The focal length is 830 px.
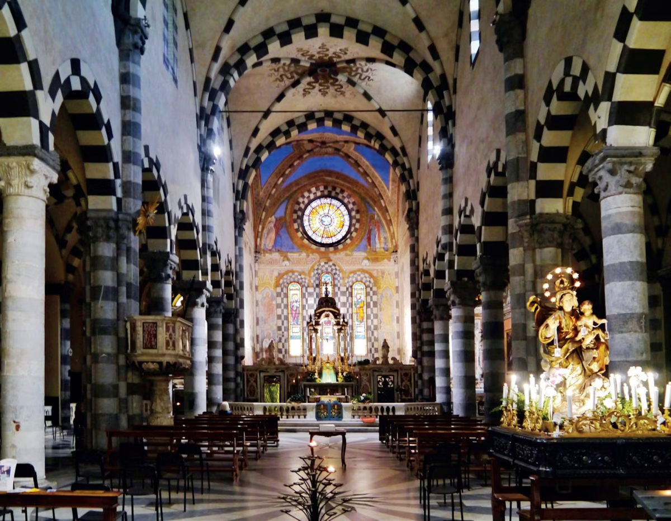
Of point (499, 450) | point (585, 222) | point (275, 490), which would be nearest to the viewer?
point (499, 450)

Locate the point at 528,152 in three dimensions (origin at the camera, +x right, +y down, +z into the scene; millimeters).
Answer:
(3856, -2166, 16609)

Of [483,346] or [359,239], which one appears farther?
[359,239]

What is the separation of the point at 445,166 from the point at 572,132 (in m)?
9.19

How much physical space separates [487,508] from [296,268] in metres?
33.8

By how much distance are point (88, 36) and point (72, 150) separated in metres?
3.15

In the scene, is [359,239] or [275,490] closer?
[275,490]

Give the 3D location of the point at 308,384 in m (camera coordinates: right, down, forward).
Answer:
(-1.19, 5.44, 36.47)

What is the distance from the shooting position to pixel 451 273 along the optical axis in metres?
25.3

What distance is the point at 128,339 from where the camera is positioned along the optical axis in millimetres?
16312

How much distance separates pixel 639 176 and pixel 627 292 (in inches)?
66.5

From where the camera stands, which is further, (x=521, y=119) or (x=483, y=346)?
(x=483, y=346)

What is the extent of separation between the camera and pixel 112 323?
16.2 metres

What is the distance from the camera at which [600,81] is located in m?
12.5

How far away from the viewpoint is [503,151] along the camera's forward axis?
1831 centimetres

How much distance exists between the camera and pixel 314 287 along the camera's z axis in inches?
1756

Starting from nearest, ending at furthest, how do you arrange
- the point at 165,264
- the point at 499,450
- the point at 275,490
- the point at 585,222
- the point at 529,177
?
the point at 499,450
the point at 275,490
the point at 529,177
the point at 165,264
the point at 585,222

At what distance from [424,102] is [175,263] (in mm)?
13956

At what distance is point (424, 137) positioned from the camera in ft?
105

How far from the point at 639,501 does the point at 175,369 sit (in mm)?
12763

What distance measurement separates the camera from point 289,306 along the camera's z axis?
44.5 m

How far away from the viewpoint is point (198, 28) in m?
25.0

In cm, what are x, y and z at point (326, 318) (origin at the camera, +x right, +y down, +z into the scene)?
(-45, 285, 4050)
